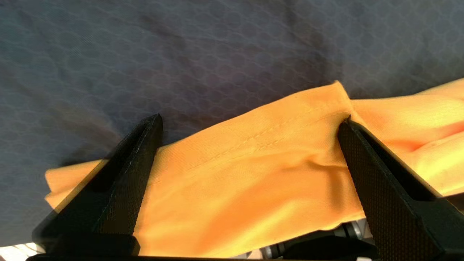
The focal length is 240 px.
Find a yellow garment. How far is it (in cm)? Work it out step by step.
Location: (250, 187)
Edge pixels: (282, 99), (319, 229)
Size in the image = √((319 − 282)² + (229 − 99)²) = 135 px
True size ≈ 7.5 cm
Depth = focal length × true size / size in the image = 240 × 7.5 / 135 = 13.3 cm
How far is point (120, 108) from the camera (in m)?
0.110
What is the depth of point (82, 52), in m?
0.096
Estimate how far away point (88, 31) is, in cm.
9.3
